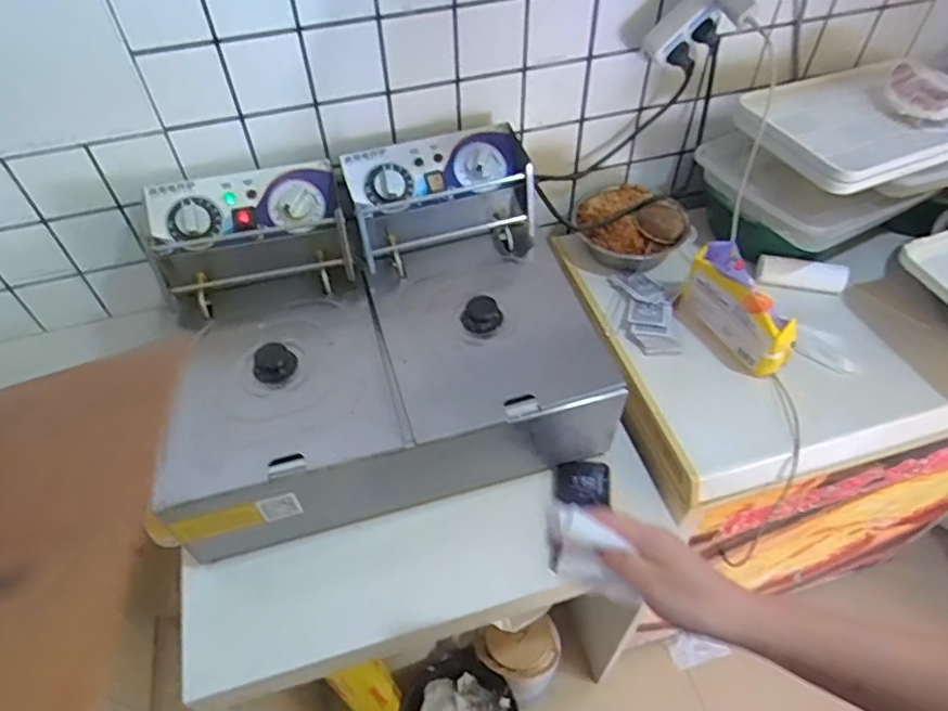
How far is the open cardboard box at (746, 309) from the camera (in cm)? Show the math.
Edges: (693, 260), (790, 357)
Real size ~ 19.5 cm
Size in the image = sqrt((790 - 693)**2 + (357 - 260)**2) = 137 px
Focal length ~ 630 px
Distance = focal length * real size / size in the image = 630 * 19.5 / 137 = 89.7 cm
